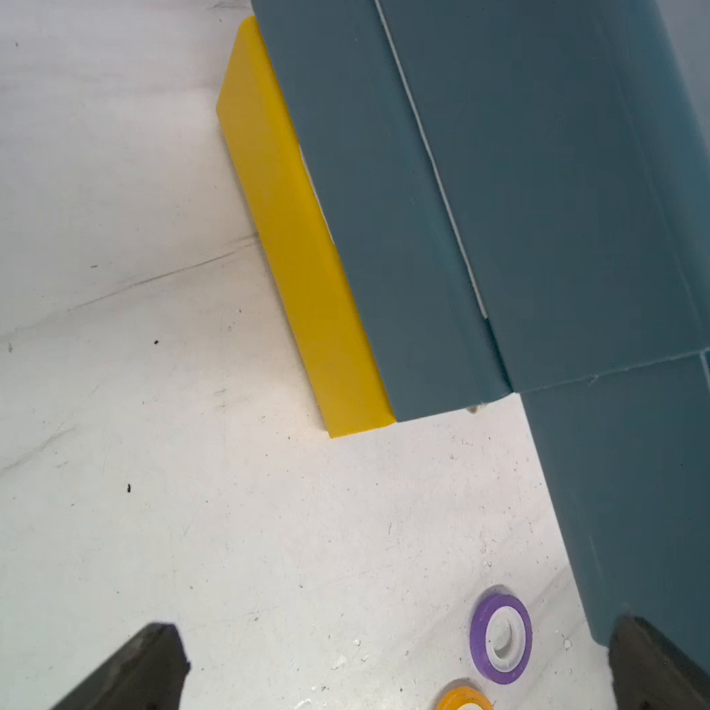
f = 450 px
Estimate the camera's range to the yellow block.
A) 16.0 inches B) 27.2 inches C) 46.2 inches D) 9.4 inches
D)
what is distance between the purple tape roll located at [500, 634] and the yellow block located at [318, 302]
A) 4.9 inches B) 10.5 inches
B)
